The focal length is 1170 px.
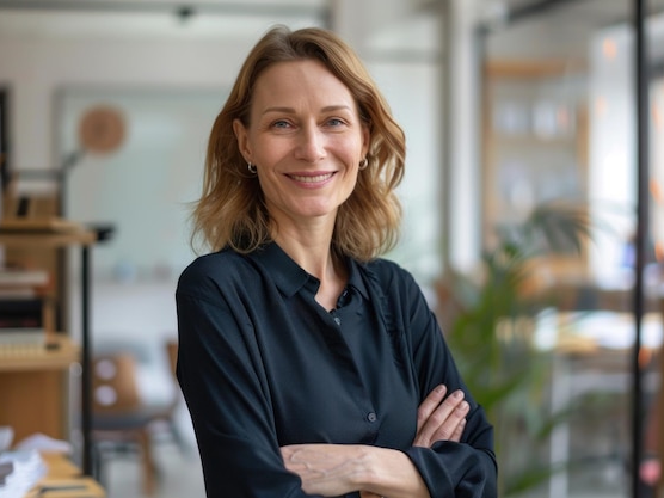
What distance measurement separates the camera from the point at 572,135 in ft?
16.8

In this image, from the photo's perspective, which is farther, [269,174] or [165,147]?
[165,147]

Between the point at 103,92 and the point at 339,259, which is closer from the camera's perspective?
the point at 339,259

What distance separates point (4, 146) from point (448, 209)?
324cm

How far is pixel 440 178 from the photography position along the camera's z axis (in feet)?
20.7

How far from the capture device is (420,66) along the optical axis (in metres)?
6.32

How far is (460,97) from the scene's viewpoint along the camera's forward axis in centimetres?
630

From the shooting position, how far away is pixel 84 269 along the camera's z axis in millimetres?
3202

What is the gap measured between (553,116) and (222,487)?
4012 mm

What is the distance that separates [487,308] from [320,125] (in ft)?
7.71

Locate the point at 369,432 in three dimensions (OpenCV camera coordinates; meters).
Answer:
(0.06, 0.27, 1.72)

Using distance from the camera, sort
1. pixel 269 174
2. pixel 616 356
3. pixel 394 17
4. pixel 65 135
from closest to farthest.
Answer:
pixel 269 174
pixel 616 356
pixel 394 17
pixel 65 135

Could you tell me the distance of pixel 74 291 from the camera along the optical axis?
7.74m

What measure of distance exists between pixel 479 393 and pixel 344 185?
84.5 inches

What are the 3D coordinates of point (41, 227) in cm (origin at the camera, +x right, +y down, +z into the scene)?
(-80, -6, 321)

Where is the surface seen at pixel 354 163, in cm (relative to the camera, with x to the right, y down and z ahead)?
(3, -13, 175)

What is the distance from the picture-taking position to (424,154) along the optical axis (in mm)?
6296

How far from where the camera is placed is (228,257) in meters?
1.71

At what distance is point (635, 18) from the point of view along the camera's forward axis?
4.24 meters

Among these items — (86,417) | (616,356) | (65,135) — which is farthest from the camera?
(65,135)

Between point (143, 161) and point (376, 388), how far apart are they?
660 cm

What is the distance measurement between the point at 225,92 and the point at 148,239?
1203mm

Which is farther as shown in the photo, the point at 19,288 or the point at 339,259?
the point at 19,288
